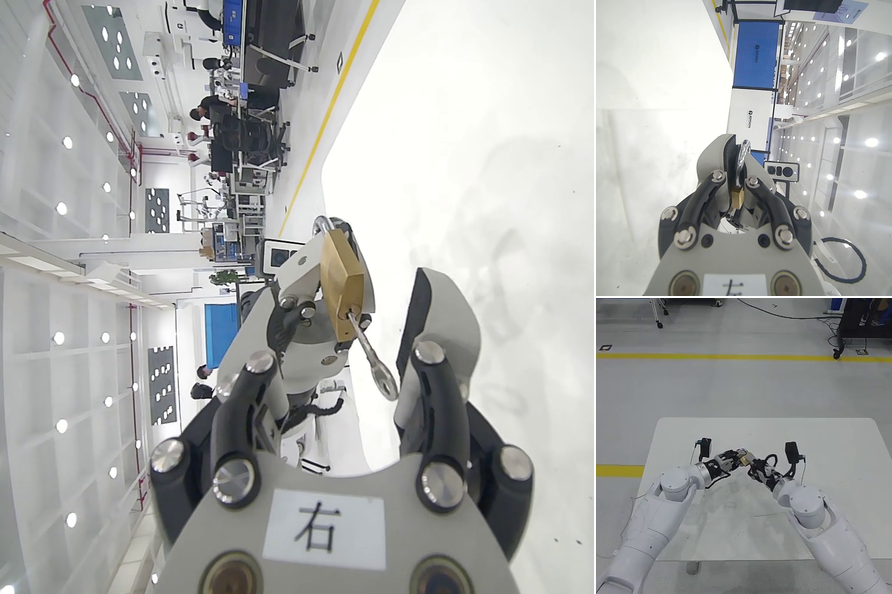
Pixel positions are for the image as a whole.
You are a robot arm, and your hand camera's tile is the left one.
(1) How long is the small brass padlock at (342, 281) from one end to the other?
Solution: 6.4 centimetres
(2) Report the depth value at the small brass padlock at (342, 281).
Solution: 14.7 centimetres
